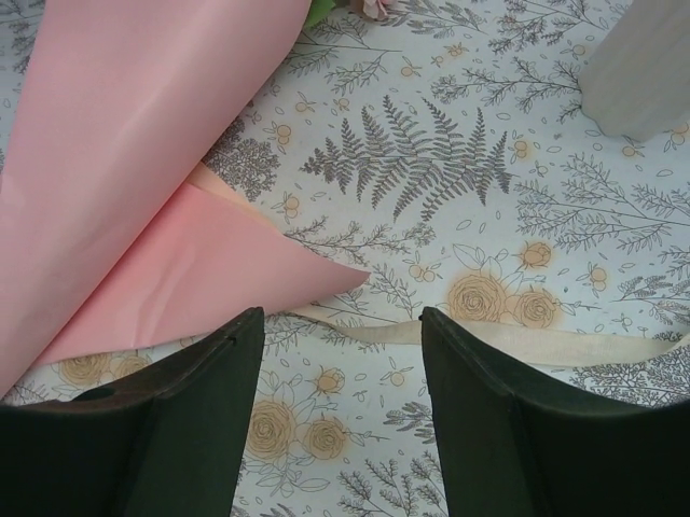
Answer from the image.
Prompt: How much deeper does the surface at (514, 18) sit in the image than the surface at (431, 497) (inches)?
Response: 2.2 inches

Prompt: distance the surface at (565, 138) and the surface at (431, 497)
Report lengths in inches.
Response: 10.8 inches

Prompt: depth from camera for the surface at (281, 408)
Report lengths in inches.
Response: 11.7 inches

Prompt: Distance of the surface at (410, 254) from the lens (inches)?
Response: 12.2 inches

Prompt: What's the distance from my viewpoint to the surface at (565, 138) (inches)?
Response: 12.4 inches

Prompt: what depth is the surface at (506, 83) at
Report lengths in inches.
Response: 12.9 inches

